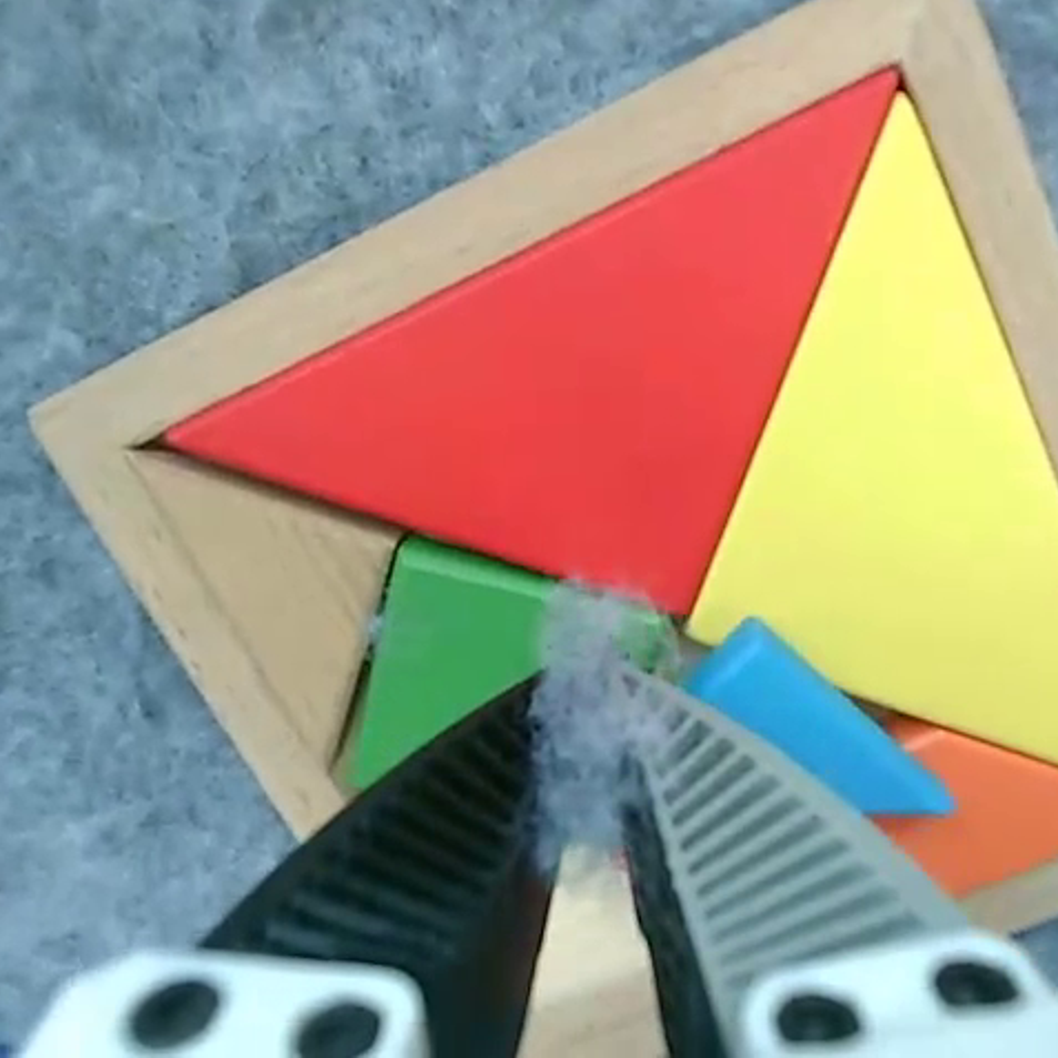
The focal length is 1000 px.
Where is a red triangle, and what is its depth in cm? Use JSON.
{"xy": [562, 393], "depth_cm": 11.8}
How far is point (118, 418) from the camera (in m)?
0.121
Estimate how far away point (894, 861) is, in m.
0.090
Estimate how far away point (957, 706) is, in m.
0.127
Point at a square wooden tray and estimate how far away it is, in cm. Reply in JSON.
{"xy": [251, 573], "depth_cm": 12.6}
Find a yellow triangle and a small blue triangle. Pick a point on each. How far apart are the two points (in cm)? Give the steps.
Yellow triangle: at (912, 504), depth ≈ 12.1 cm
Small blue triangle: at (806, 717), depth ≈ 11.9 cm
Offset in the image plane ≈ 2.9 cm
Depth offset = 12.1 - 11.9 = 0.2 cm
Straight-line distance = √(offset in the image plane² + depth offset²) = √(2.9² + 0.2²) = 2.9 cm
